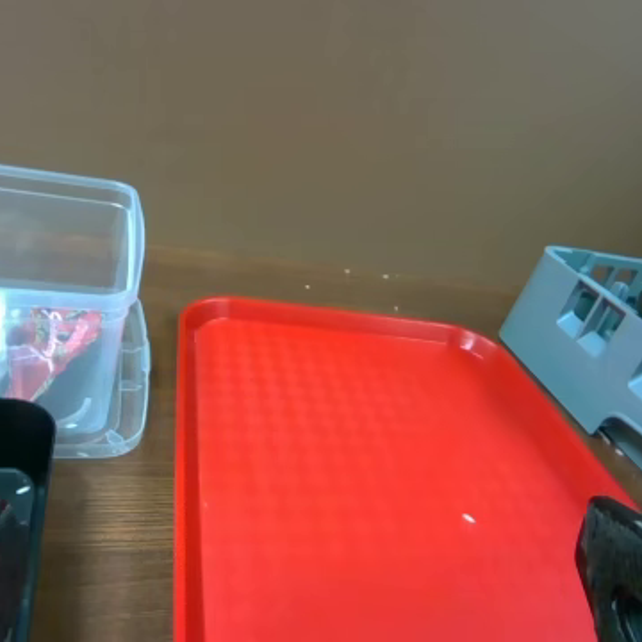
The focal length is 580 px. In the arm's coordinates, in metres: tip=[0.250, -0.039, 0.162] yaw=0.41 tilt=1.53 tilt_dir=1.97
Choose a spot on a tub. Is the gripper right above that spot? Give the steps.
Tub: at (88, 197)
Going straight down, the gripper lands: below the image
Error right in the image ≈ -0.142 m
Error up in the image ≈ 0.342 m
Image right, in the arm's axes = (cos(yaw), sin(yaw)) = (cos(0.41), sin(0.41)) = (0.917, 0.399)
Image up, in the arm's axes = (-sin(yaw), cos(yaw)) = (-0.399, 0.917)
Move = error right * image right + error up * image up = -0.142 * (0.917, 0.399) + 0.342 * (-0.399, 0.917) = (-0.267, 0.257) m
Target = tip + move = (0.250, -0.039) + (-0.267, 0.257) = (-0.017, 0.218) m
Distance to move = sqrt((-0.267)^2 + 0.257^2) = 0.371 m
Lined up (within 0.02 m)? 0.371 >= 0.02, so no
